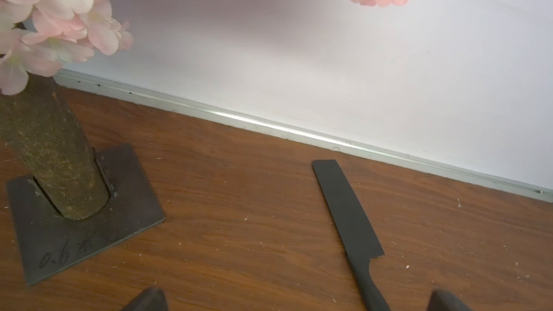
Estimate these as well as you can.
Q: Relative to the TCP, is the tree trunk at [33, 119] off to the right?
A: no
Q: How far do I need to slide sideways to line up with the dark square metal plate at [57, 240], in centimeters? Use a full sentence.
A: To line the gripper up with the dark square metal plate at [57, 240], it needs to move 27.6 centimeters to the left.
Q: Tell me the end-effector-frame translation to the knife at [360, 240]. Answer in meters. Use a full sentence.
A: Move the gripper 0.098 meters to the right, 0.224 meters down and 0.231 meters forward.
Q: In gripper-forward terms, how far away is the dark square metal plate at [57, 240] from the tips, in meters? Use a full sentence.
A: The gripper's remaining advance to be level with the dark square metal plate at [57, 240] is 0.161 meters.
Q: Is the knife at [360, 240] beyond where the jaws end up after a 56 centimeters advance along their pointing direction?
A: no
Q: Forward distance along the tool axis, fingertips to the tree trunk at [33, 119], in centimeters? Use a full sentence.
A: Moving straight along its axis, the tool tip reaches the level of the tree trunk at [33, 119] after 13.3 centimeters.
